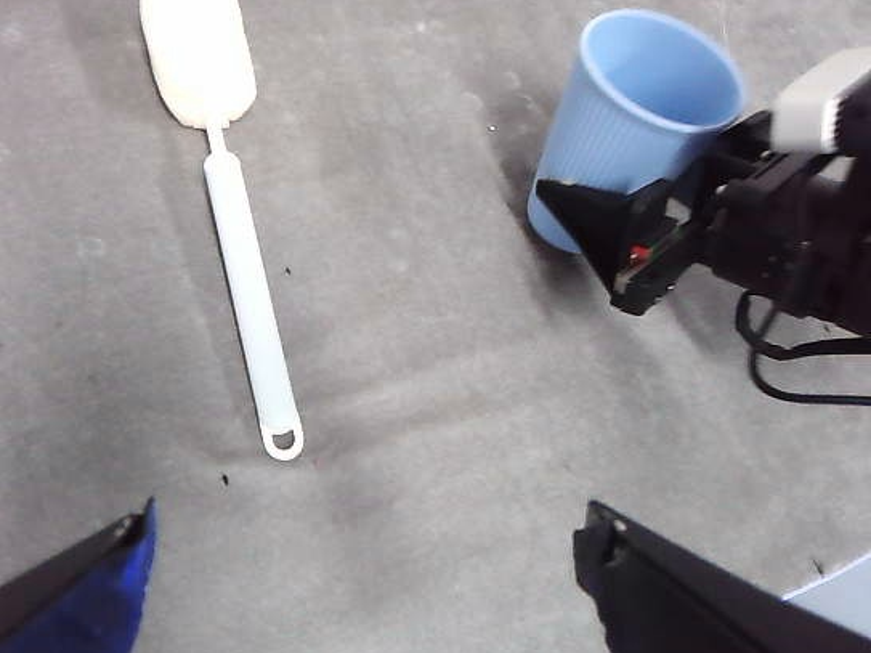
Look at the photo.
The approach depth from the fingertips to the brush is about 0.24m.
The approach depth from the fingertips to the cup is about 0.25m.
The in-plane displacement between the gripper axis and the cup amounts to 0.12m right and 0.07m up.
